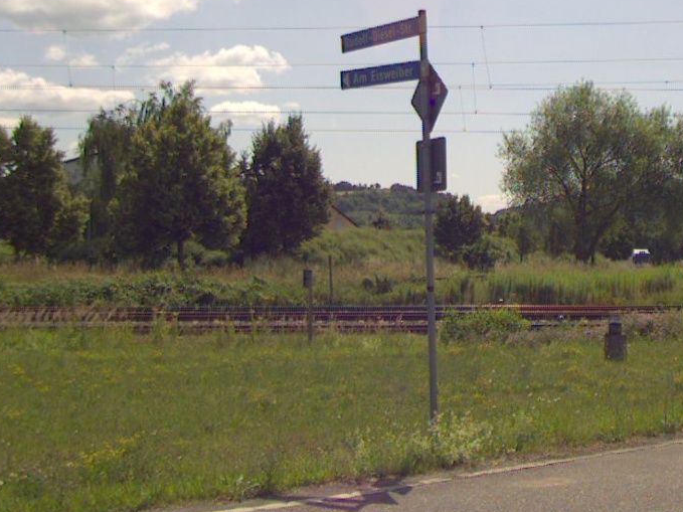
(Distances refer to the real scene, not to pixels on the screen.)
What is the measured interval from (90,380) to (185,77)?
159 ft

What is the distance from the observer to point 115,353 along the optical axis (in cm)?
1892

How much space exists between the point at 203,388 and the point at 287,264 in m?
32.7

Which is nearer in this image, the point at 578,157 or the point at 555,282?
the point at 555,282

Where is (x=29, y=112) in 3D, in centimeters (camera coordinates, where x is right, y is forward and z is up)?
(-1542, 5036, 688)

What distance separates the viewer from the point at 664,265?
3838 cm

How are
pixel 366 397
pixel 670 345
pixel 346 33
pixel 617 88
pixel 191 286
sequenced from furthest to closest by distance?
pixel 617 88, pixel 191 286, pixel 670 345, pixel 366 397, pixel 346 33

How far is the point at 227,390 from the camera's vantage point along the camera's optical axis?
1228 cm

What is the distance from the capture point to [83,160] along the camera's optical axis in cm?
5935

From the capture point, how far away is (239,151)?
57.3 m

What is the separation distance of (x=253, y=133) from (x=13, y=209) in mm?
14401

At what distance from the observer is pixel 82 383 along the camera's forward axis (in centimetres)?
1292

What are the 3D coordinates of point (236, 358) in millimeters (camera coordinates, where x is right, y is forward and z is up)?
(-1778, 17302, -1699)

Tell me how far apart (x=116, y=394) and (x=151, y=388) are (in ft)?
2.25

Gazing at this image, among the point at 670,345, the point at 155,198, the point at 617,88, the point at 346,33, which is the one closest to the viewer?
the point at 346,33

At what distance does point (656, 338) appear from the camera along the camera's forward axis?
19.2m

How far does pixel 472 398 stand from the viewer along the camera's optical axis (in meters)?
10.8

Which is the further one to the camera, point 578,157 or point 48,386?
point 578,157

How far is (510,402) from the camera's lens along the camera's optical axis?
33.8ft

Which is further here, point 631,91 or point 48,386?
point 631,91

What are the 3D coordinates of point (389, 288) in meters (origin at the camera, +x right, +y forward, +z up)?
(1.90, 37.90, -1.17)

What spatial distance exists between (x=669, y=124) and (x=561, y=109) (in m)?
8.22

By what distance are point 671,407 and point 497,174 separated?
5660 centimetres
